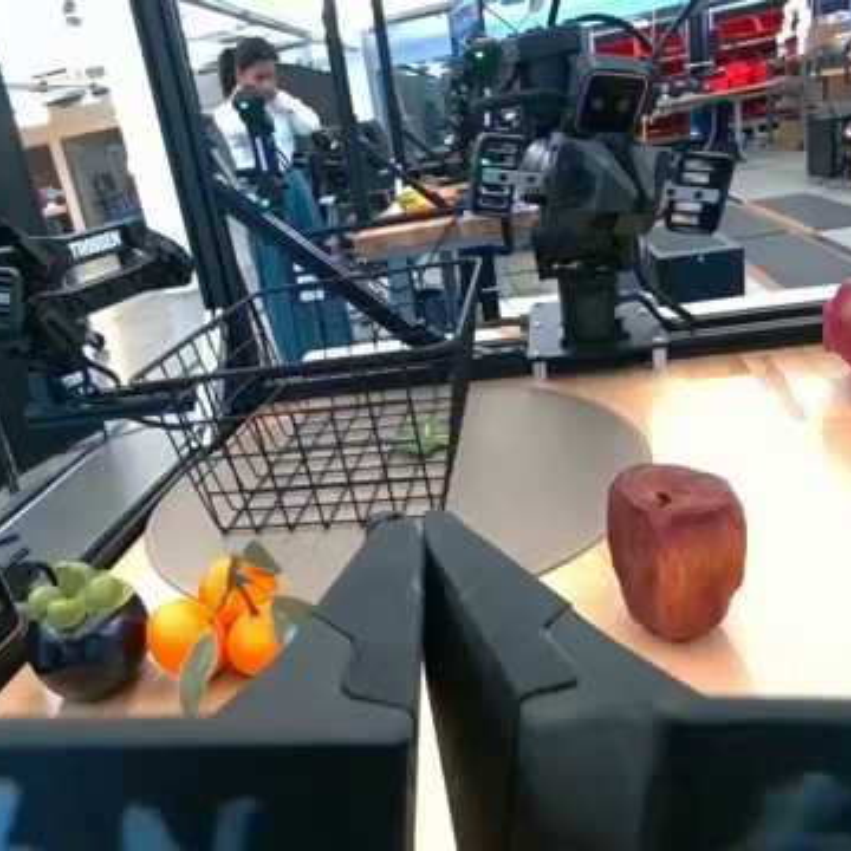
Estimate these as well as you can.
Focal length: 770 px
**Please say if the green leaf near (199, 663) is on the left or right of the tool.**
I'm going with left.

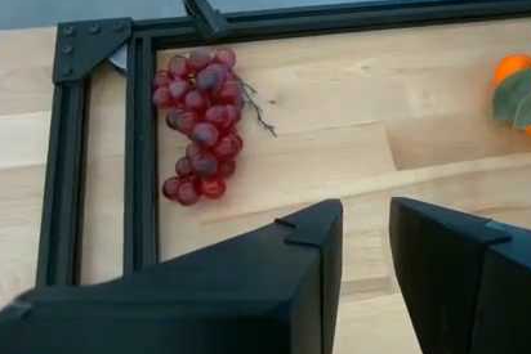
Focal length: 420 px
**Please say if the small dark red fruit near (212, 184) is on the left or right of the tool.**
I'm going with left.

